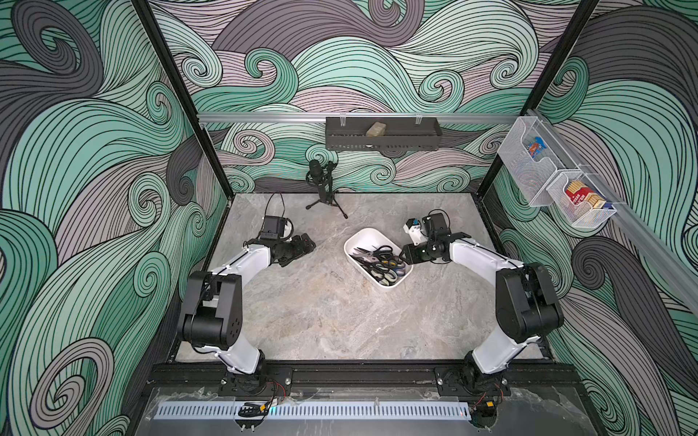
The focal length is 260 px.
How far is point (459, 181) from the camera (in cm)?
123.7
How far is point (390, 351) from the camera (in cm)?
80.5
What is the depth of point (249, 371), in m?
0.62
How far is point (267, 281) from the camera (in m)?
0.96
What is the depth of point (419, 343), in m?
0.82
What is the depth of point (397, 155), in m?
1.13
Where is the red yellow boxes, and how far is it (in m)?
(579, 193), 0.671 m
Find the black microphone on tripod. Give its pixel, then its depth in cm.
(320, 173), 98.2 cm
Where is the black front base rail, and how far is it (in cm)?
(356, 377), 76.3 cm
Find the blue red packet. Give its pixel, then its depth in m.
(537, 144), 0.851 m
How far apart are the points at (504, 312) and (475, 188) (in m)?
0.90
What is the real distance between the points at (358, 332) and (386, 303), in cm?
13.6
